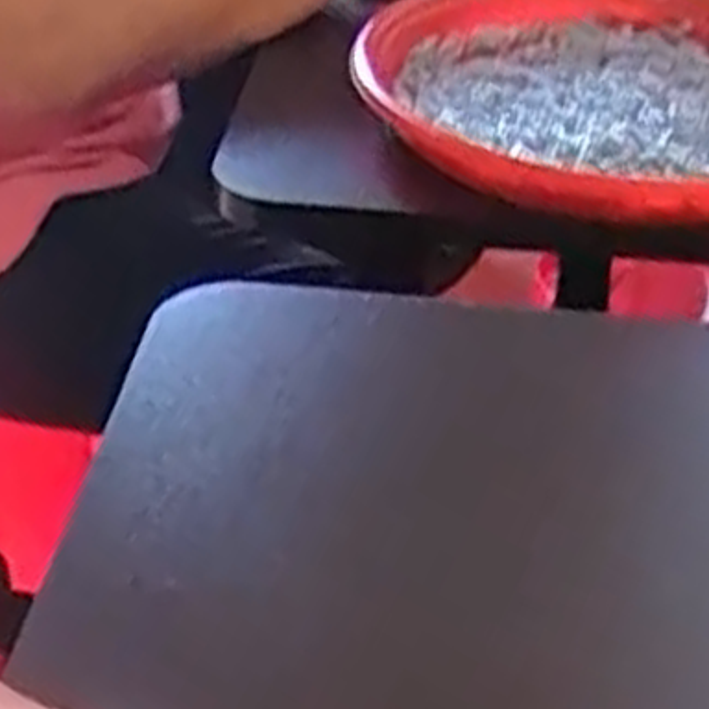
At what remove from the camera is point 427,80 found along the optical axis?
2.193 ft

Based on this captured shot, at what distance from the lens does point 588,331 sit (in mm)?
516

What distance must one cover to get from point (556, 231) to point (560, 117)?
61 mm

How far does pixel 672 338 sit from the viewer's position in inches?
20.12

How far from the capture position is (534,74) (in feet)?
2.21

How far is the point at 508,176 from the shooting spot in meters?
0.58

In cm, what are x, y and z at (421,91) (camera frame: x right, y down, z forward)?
(3.1, -12.2, 65.9)

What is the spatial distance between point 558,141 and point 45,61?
0.932ft

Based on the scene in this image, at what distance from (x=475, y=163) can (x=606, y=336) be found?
0.373ft

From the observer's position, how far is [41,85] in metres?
0.75

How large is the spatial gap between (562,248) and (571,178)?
42 millimetres

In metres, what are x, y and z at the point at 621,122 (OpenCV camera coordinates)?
(0.118, -0.102, 0.621)

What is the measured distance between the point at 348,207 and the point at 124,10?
0.591ft

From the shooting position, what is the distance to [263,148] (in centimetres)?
61.3

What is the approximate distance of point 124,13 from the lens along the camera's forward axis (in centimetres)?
69.1

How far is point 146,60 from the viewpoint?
70.5cm

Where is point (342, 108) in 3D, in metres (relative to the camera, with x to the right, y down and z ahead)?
(-0.006, -0.113, 0.652)
